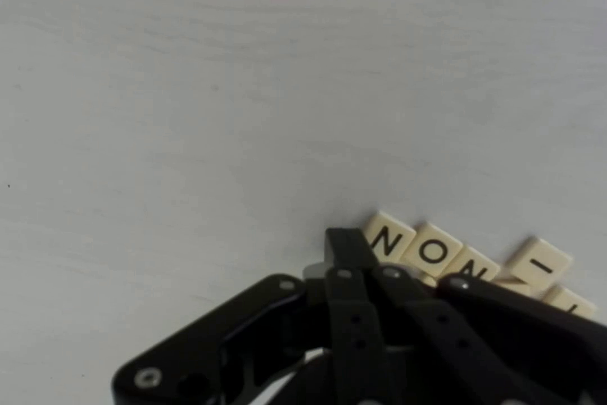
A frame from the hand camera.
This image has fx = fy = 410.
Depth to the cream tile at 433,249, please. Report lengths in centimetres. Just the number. 17.3
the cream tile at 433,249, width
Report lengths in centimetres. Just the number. 1.9
